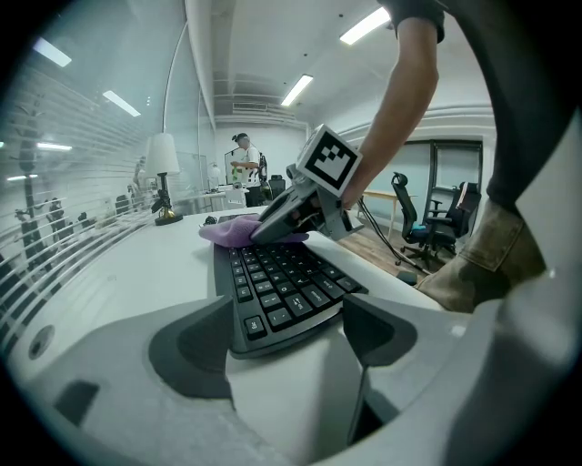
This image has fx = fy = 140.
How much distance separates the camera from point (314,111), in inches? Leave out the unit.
137.6
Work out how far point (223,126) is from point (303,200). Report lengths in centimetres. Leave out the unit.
455.5
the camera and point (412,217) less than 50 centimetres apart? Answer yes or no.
no
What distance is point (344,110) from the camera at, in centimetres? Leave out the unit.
258.2
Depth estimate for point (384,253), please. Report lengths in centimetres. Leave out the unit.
162.2
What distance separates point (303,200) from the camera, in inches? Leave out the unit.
6.8
